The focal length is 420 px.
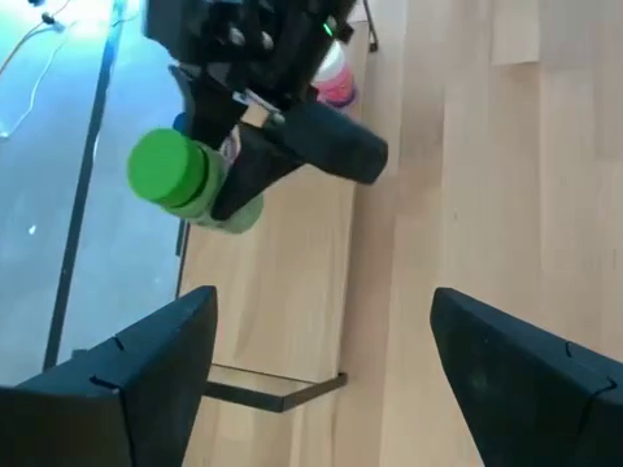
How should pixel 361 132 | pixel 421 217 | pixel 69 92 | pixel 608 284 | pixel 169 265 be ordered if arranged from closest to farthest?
pixel 361 132 < pixel 608 284 < pixel 421 217 < pixel 169 265 < pixel 69 92

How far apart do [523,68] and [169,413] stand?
1.677ft

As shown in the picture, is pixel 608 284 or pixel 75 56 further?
pixel 75 56

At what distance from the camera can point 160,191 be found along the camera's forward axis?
241 mm

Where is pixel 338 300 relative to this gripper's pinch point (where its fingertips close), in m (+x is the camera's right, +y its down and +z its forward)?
(0.022, 0.048, 0.318)

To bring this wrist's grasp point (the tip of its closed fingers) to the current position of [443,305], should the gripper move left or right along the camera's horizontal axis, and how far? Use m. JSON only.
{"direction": "right", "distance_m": 0.028}

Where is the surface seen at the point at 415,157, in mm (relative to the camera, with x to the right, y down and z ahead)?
(117, -85, 482)

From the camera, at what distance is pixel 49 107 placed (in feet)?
6.56

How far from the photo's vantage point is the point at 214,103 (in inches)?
11.30

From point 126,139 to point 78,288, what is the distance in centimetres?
65.2

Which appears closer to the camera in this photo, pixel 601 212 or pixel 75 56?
pixel 601 212

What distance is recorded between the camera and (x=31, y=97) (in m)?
2.07

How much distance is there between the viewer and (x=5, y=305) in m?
1.76

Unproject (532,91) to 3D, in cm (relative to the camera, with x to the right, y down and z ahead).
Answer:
(23.3, -15.0, 45.6)

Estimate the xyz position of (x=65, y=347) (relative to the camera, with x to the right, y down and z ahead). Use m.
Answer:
(-0.971, 0.448, 1.589)

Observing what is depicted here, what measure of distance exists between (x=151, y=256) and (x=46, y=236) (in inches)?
24.18

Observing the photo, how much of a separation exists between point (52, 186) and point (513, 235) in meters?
1.99

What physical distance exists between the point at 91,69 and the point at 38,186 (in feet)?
2.01

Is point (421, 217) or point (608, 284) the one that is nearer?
point (608, 284)

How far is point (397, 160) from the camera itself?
489 mm

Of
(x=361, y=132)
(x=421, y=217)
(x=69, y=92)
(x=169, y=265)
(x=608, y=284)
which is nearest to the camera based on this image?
(x=361, y=132)

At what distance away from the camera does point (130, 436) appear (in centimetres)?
6.0

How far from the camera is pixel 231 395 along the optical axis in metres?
0.29

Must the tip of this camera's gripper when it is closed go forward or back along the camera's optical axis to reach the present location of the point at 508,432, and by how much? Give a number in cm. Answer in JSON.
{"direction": "back", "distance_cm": 3.2}

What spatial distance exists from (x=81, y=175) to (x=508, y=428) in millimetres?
2030

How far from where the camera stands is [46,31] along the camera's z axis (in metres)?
2.16

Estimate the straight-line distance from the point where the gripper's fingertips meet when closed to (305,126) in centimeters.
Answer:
13.7
